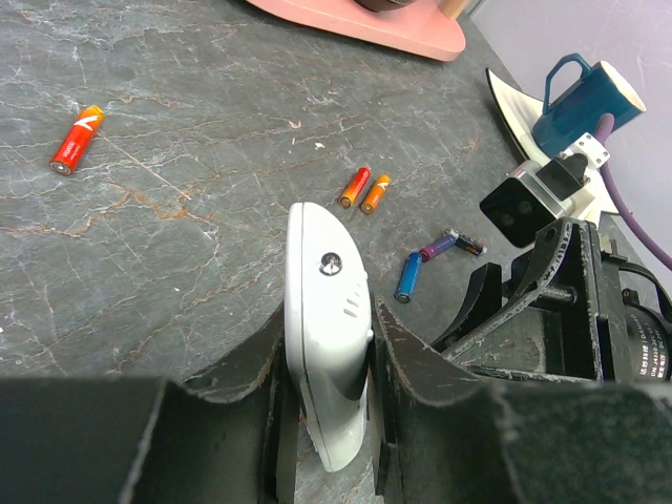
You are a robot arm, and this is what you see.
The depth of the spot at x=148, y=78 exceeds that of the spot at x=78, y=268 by 77 mm.
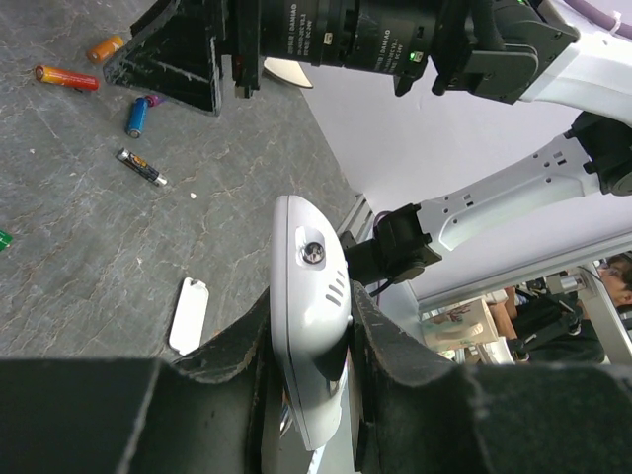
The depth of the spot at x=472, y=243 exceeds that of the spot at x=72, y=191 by 568 mm.
